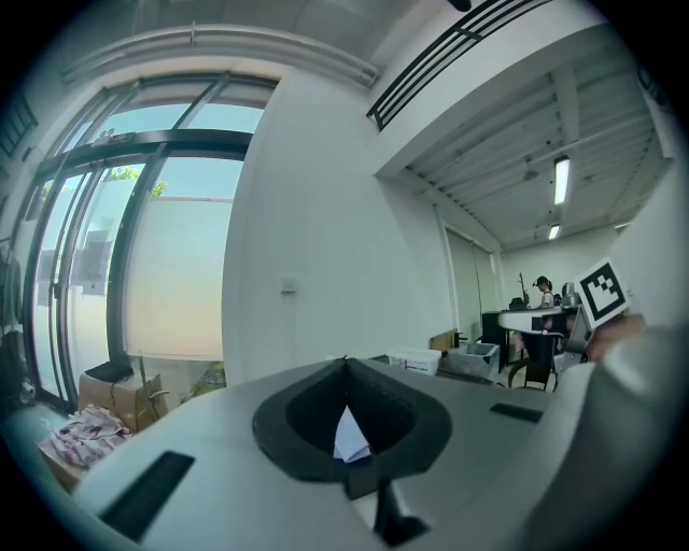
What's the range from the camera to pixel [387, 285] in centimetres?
roughly 134 cm
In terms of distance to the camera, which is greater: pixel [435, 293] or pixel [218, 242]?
pixel [435, 293]
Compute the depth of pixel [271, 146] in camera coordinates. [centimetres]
roughly 102 cm
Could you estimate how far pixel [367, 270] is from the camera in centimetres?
roughly 127 cm
